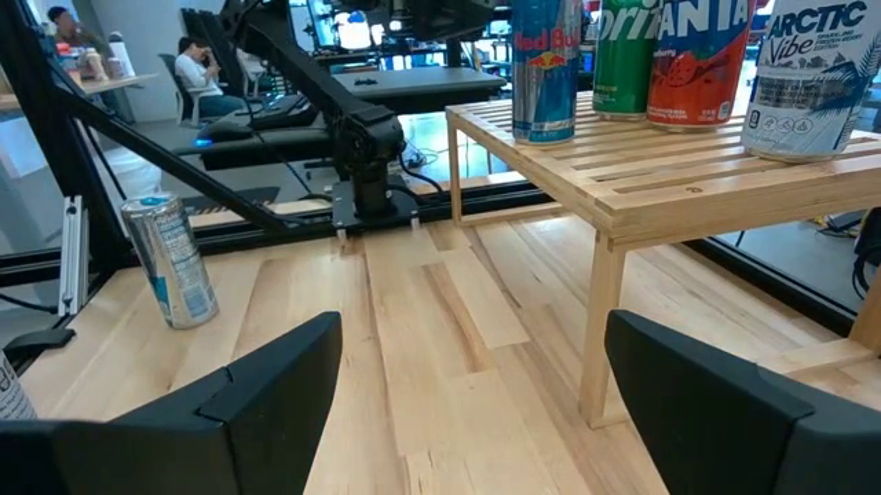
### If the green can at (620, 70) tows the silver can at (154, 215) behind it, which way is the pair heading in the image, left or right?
right

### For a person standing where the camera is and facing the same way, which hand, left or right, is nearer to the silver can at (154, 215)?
left

